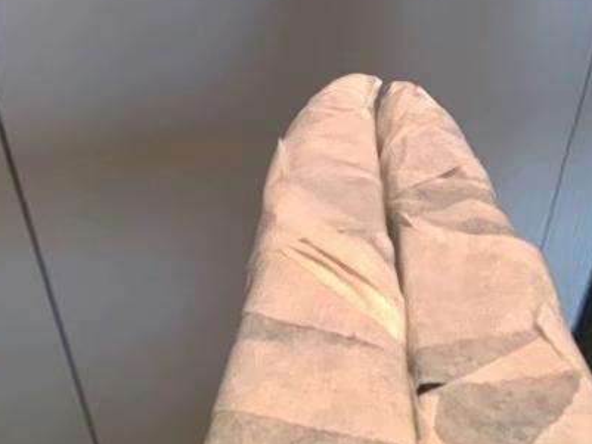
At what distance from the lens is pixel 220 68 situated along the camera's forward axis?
632 mm

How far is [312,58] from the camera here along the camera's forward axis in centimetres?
64.8

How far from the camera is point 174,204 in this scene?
28.18 inches

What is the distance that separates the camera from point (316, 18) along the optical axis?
0.625m

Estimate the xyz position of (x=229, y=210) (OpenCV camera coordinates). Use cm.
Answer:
(-5.2, -1.0, 73.8)

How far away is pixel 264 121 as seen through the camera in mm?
677

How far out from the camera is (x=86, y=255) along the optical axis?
0.729 meters

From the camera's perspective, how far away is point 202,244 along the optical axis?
0.759m

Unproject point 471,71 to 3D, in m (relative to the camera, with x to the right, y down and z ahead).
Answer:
(0.128, -0.112, 0.702)

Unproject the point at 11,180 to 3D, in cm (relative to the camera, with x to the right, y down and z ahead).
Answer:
(-19.5, -2.9, 65.1)

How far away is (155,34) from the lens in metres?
0.597

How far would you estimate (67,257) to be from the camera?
2.380 feet

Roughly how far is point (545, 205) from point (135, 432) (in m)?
0.442
